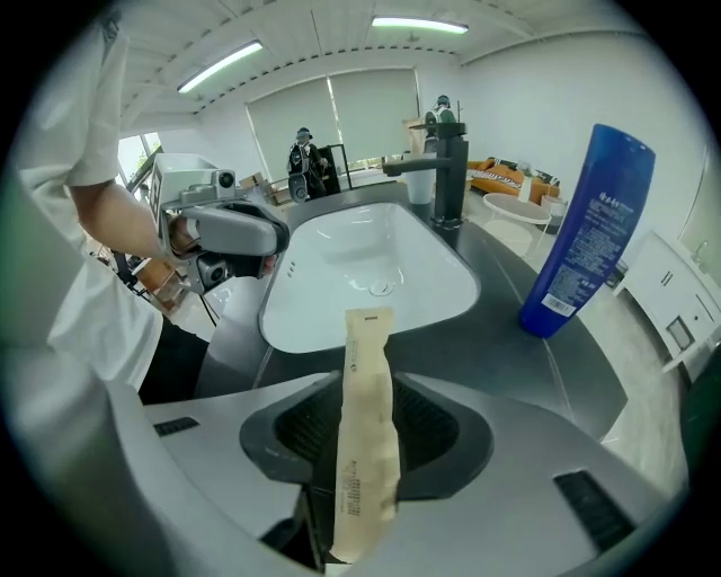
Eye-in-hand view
Locate any counter with one point. Don't guess: give "N/A" if it isn't shown.
<495, 362>
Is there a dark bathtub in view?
no
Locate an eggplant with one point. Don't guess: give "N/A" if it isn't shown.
N/A
